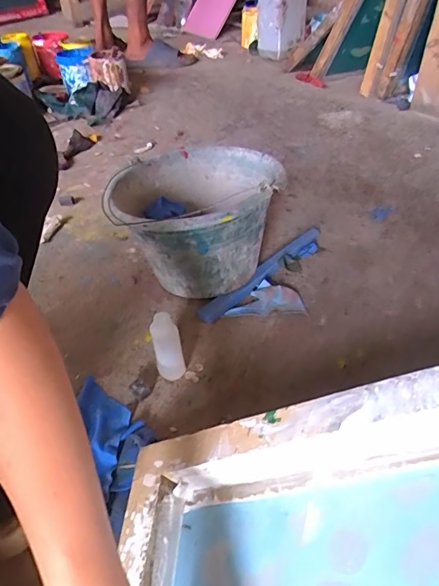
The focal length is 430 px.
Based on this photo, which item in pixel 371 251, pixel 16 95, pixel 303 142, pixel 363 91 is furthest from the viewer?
pixel 363 91

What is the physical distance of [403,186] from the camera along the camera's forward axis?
2.909 feet

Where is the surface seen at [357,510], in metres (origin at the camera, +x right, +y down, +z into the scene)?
(0.103, 0.162, 0.318)

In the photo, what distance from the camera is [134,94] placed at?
4.597ft

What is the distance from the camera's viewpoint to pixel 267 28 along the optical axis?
156.7 centimetres

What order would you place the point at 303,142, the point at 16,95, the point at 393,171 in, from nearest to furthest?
the point at 16,95
the point at 393,171
the point at 303,142

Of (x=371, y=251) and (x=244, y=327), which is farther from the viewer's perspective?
(x=371, y=251)

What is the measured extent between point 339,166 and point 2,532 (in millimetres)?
893

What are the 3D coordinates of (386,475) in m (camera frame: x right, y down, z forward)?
(0.127, 0.139, 0.325)

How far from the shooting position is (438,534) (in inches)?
11.14

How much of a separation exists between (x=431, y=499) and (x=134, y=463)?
278mm

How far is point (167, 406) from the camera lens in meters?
0.510

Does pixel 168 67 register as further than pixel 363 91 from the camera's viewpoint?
Yes

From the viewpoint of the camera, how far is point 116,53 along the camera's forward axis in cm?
121.2

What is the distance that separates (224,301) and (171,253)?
116 millimetres

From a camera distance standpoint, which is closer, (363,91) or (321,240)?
(321,240)

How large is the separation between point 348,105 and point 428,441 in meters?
1.149

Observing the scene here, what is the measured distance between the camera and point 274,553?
13.22 inches

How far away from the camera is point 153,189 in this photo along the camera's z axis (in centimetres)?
67.0

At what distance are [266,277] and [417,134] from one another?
694 millimetres

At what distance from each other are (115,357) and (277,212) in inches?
16.74

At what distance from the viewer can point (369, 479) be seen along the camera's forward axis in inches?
12.95

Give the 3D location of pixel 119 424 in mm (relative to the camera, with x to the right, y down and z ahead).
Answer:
(-117, 153, 496)
